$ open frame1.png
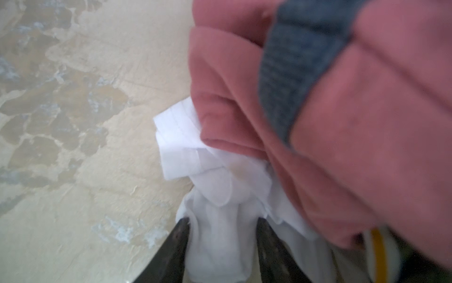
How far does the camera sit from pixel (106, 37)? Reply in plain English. The distance from the camera to pixel (106, 37) is 4.7 in.
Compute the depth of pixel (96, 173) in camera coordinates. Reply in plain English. The estimated depth of pixel (96, 173) from the camera is 4.0 in.
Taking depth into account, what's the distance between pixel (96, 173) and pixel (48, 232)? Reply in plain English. Going straight from pixel (96, 173) to pixel (48, 232) covers 1.6 in.
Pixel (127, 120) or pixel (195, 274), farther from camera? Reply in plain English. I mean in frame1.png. Measured from the camera, the farther of pixel (127, 120) and pixel (195, 274) is pixel (127, 120).
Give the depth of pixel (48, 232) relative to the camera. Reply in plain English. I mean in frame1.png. The picture puts pixel (48, 232) at a depth of 3.8 in.
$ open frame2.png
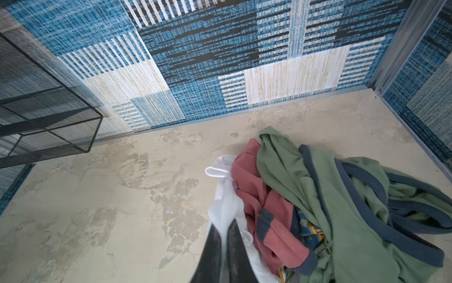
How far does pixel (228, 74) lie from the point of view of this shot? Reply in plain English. From the viewpoint of this photo, pixel (228, 74) is 16.7 in away.
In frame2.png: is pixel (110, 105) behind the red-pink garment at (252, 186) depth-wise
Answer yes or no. yes
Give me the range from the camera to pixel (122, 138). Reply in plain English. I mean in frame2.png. In camera coordinates, pixel (122, 138) has a depth of 21.2 in.
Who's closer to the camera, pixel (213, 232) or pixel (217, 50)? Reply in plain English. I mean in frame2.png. Of pixel (213, 232) and pixel (217, 50), the shallower in depth is pixel (213, 232).
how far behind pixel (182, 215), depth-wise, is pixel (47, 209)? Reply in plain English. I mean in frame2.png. Pixel (47, 209) is farther from the camera than pixel (182, 215) by 3.9 in.
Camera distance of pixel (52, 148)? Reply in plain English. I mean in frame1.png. The distance between the camera and pixel (52, 148) comes out to 4.1 in.
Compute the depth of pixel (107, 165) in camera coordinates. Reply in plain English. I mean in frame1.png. The range from the camera to pixel (107, 165) is 4.1 in.
